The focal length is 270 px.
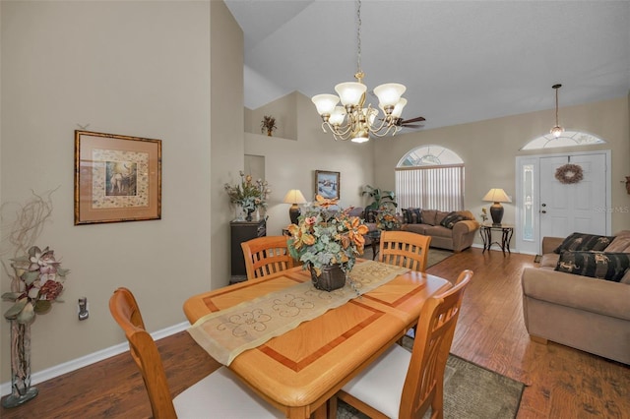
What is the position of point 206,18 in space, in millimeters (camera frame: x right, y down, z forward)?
(-1089, -1918, 2656)

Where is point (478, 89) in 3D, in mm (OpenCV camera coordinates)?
(2952, -2172, 4777)

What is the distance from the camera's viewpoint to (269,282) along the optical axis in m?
1.69

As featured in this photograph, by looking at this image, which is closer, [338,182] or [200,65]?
[200,65]

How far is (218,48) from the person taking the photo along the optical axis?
9.36 ft

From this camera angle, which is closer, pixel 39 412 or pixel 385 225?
pixel 39 412

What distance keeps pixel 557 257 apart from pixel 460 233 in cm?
231

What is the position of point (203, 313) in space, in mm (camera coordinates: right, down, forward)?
(-529, 492, 1257)

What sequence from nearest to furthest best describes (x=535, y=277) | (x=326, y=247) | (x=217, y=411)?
1. (x=217, y=411)
2. (x=326, y=247)
3. (x=535, y=277)

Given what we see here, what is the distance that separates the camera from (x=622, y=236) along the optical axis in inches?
117

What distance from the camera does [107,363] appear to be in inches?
82.4

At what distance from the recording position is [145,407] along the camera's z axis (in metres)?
1.66

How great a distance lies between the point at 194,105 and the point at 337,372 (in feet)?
8.57

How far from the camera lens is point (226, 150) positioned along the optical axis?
3.06m

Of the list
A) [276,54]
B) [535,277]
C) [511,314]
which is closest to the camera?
[535,277]

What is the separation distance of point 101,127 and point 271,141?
11.9 ft

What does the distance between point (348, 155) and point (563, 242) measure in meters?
4.85

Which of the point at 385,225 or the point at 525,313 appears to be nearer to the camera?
the point at 525,313

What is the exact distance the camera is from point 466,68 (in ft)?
13.6

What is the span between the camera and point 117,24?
2137 mm

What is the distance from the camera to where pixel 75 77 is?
1.96 m

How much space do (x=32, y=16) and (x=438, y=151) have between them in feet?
24.1

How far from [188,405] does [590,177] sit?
708 cm
